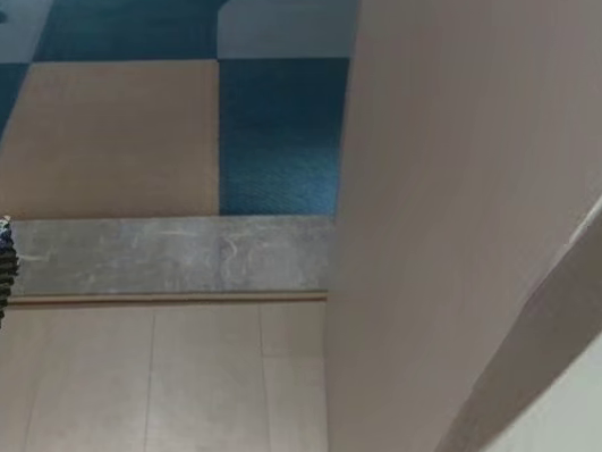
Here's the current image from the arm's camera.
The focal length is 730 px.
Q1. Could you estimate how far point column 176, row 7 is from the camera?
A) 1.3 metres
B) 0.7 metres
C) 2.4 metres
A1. C)

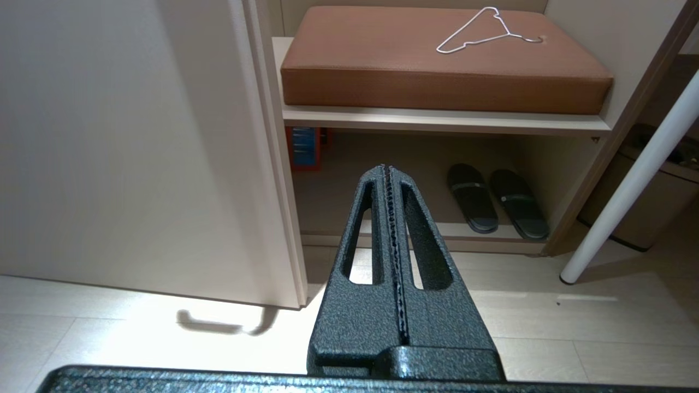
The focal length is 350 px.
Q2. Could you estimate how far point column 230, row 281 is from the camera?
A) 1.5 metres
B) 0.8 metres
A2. B)

